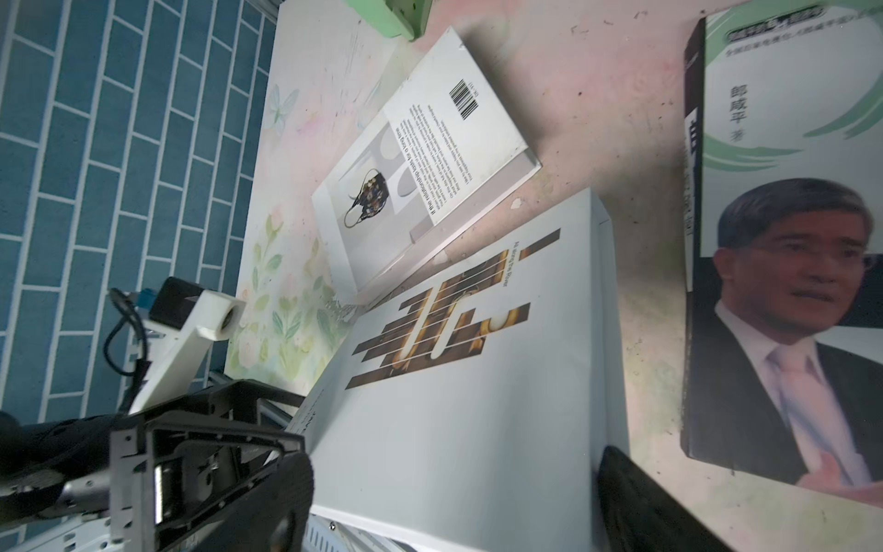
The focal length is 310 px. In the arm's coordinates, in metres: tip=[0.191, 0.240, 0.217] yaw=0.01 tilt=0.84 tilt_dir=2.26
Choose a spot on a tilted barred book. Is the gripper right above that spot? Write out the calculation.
Tilted barred book: pixel (453, 453)
Going straight down, the gripper lands at: (486, 443)
Gap right in the image: about -0.016 m
Gap up in the image: about -0.007 m
Image right, in the arm's axes = (cos(yaw), sin(yaw)) = (cos(0.01), sin(0.01)) = (1.000, 0.010)
Image up, in the arm's axes = (-sin(yaw), cos(yaw)) = (-0.010, 1.000)
Move = gap right * image right + gap up * image up = -0.016 * (1.000, 0.010) + (-0.007) * (-0.010, 1.000) = (-0.016, -0.007) m
Goal = tip + move = (0.191, 0.240) + (-0.016, -0.007) = (0.175, 0.233) m
Distance to move = sqrt((-0.016)^2 + (-0.007)^2) = 0.017 m
Lined up (within 0.02 m)? 0.017 < 0.02, so yes
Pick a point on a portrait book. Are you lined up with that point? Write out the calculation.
Portrait book: pixel (774, 311)
Going straight down, the gripper lands at: (486, 443)
Gap right in the image: about 0.111 m
Gap up in the image: about 0.050 m
Image right, in the arm's axes = (cos(yaw), sin(yaw)) = (cos(0.01), sin(0.01)) = (1.000, 0.010)
Image up, in the arm's axes = (-sin(yaw), cos(yaw)) = (-0.010, 1.000)
Move = gap right * image right + gap up * image up = 0.111 * (1.000, 0.010) + 0.050 * (-0.010, 1.000) = (0.111, 0.051) m
Goal = tip + move = (0.191, 0.240) + (0.111, 0.051) = (0.302, 0.291) m
Distance to move = sqrt(0.111^2 + 0.051^2) = 0.122 m
Lined up (within 0.02 m)? 0.122 >= 0.02, so no
